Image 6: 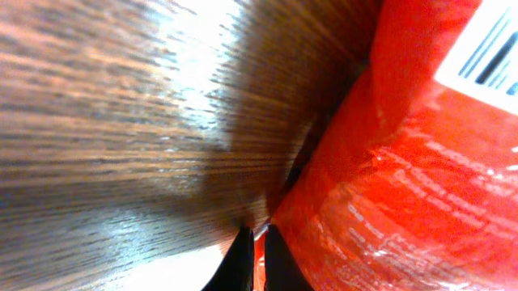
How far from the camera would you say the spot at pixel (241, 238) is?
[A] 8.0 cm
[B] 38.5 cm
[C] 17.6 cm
[A] 8.0 cm
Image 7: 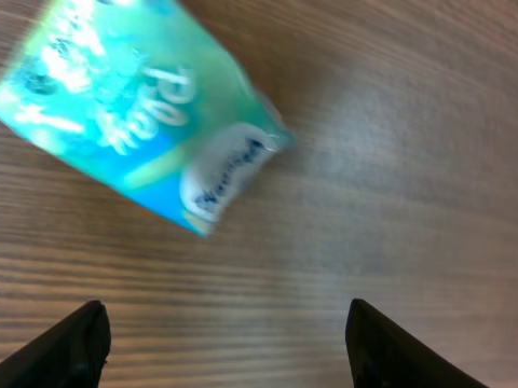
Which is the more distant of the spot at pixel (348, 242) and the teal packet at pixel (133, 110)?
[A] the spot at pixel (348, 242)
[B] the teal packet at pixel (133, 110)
[A] the spot at pixel (348, 242)
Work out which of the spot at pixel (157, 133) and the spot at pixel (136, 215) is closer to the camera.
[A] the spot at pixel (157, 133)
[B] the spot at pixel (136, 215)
[A] the spot at pixel (157, 133)
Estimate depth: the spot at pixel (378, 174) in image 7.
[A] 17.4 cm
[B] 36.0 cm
[A] 17.4 cm
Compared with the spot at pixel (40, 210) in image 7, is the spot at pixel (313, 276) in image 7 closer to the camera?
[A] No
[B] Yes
[A] No
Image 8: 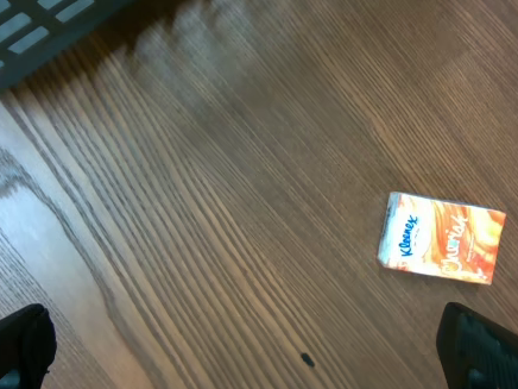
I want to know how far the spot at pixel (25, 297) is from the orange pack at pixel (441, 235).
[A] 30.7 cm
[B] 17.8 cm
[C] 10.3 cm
[A] 30.7 cm
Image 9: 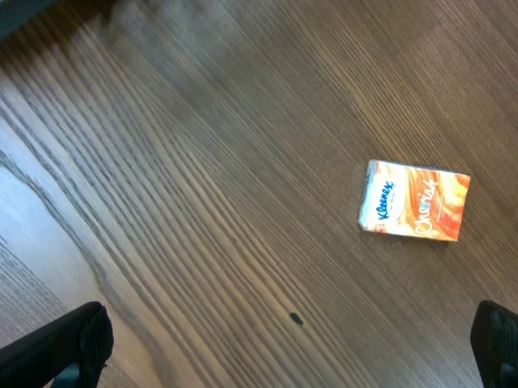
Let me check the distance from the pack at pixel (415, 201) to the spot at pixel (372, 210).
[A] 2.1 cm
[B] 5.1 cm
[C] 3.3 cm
[C] 3.3 cm
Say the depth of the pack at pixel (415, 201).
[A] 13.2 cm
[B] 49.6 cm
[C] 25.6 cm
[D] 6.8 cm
[C] 25.6 cm
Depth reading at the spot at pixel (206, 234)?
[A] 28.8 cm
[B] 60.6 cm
[A] 28.8 cm
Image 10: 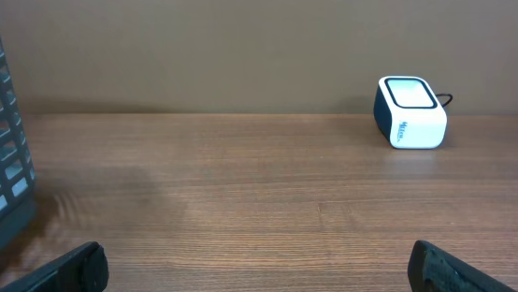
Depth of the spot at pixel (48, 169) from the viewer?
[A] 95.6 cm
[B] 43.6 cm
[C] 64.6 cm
[B] 43.6 cm
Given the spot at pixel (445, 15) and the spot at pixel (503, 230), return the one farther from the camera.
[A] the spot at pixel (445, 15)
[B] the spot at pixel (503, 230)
[A] the spot at pixel (445, 15)
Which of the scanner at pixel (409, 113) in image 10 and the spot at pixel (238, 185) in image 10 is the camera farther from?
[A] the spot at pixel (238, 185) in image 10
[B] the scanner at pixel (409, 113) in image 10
[B] the scanner at pixel (409, 113) in image 10
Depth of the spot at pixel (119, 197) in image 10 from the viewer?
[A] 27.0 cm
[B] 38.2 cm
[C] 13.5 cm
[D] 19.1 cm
[B] 38.2 cm
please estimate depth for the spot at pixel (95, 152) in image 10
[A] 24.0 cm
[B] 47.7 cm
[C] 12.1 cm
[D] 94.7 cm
[B] 47.7 cm
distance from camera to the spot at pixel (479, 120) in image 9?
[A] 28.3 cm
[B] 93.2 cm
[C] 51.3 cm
[A] 28.3 cm
